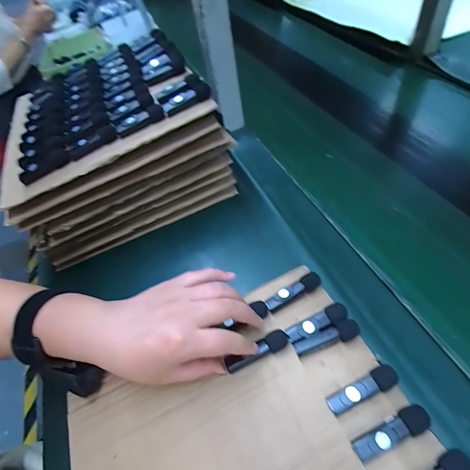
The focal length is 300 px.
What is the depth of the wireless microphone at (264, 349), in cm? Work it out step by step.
Opposite edges: (225, 366), (287, 335)
Physical span across the view ≈ 6.9 cm
Span in pixels = √((287 − 225)² + (366 − 335)²) = 69 px
Distance = focal length × physical span / span in pixels = 300 × 6.9 / 69 = 30.0 cm
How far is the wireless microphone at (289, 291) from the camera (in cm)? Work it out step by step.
Opposite edges: (267, 307), (319, 277)
Physical span across the view ≈ 6.6 cm
Span in pixels = √((319 − 267)² + (307 − 277)²) = 60 px
Distance = focal length × physical span / span in pixels = 300 × 6.6 / 60 = 33.0 cm
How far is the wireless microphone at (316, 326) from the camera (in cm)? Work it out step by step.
Opposite edges: (288, 336), (345, 307)
Physical span across the view ≈ 6.4 cm
Span in pixels = √((345 − 288)² + (336 − 307)²) = 64 px
Distance = focal length × physical span / span in pixels = 300 × 6.4 / 64 = 30.0 cm
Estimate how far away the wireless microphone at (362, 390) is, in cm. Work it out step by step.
Opposite edges: (331, 410), (395, 371)
Physical span across the view ≈ 6.5 cm
Span in pixels = √((395 − 331)² + (410 − 371)²) = 75 px
Distance = focal length × physical span / span in pixels = 300 × 6.5 / 75 = 26.0 cm
